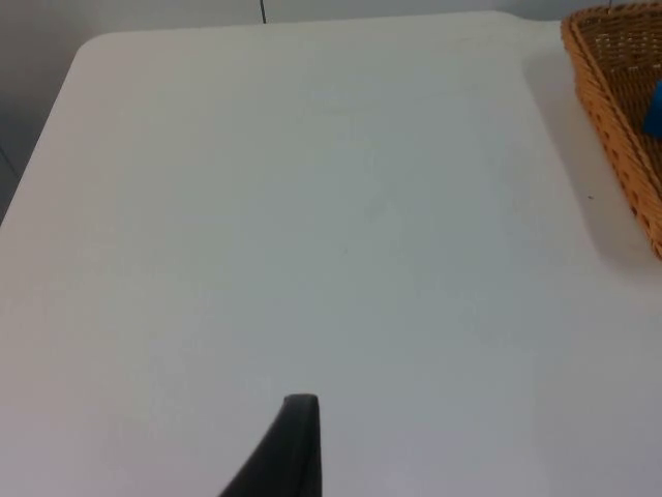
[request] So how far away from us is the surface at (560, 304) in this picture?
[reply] Around 18.7 inches.
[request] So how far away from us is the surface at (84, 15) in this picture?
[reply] Around 29.0 inches.
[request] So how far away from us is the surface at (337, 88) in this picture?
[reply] Around 25.9 inches.
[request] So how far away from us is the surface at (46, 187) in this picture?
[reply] Around 22.9 inches.
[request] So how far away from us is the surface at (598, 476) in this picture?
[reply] Around 15.5 inches.
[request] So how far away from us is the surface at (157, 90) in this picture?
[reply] Around 26.4 inches.
